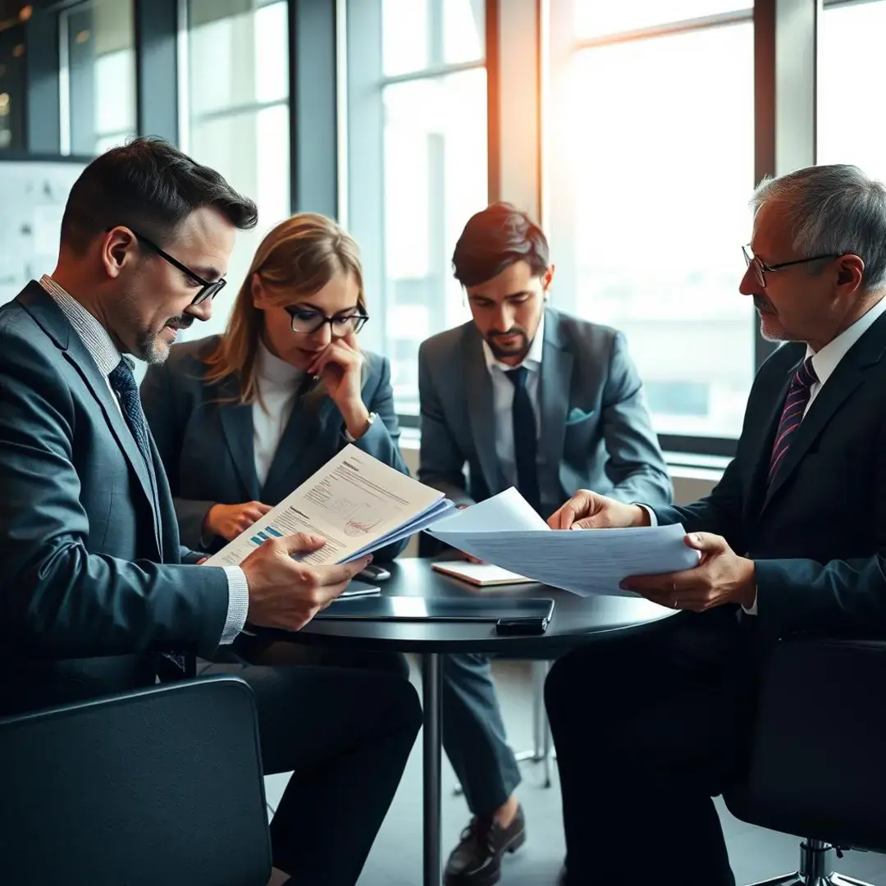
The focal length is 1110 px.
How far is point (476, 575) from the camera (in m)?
2.229
